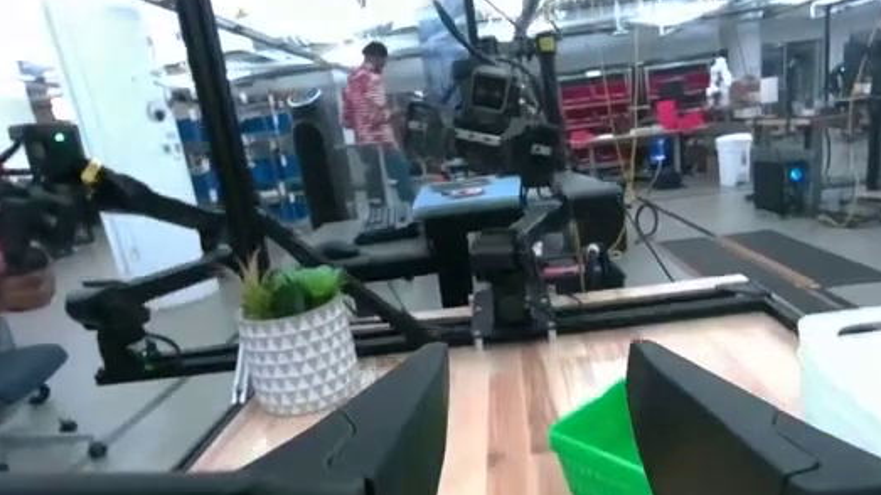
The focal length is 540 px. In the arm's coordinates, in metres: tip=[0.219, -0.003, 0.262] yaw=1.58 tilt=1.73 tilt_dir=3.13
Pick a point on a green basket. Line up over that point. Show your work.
Green basket: at (600, 460)
Where the gripper would land: below the picture
Offset right in the picture ~ 0.058 m
Offset up in the picture ~ 0.291 m
Picture right, in the arm's axes = (cos(yaw), sin(yaw)) = (cos(1.58), sin(1.58)) = (-0.009, 1.000)
Picture up, in the arm's axes = (-sin(yaw), cos(yaw)) = (-1.000, -0.009)
Move = offset right * picture right + offset up * picture up = 0.058 * (-0.009, 1.000) + 0.291 * (-1.000, -0.009) = (-0.292, 0.055) m
Target = tip + move = (0.219, -0.003) + (-0.292, 0.055) = (-0.073, 0.052) m
Length of the move = sqrt((-0.292)**2 + 0.055**2) = 0.297 m
Lined up before the move (within 0.02 m)? 0.297 >= 0.02, so no
